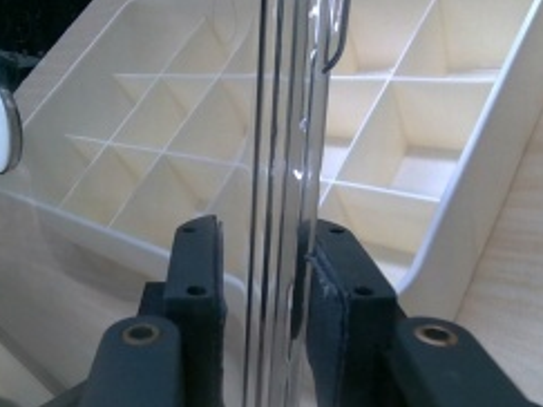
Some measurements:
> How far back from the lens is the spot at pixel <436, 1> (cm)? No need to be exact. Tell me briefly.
27 centimeters or so.
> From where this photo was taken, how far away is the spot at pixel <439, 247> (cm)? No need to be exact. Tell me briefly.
Roughly 16 centimeters.
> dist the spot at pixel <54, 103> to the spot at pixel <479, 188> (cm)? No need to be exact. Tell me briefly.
It comes to 16 centimeters.
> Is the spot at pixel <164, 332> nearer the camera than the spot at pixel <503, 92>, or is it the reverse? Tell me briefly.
The spot at pixel <164, 332> is nearer the lens.
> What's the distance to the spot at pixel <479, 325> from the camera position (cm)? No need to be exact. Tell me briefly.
Roughly 21 centimeters.
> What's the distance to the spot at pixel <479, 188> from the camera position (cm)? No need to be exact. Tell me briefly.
Its depth is about 19 centimeters.
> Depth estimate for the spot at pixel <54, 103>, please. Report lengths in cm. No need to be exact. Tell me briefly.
It's about 18 centimeters away.
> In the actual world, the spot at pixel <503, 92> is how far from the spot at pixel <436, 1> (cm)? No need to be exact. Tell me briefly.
Estimated: 10 centimeters.
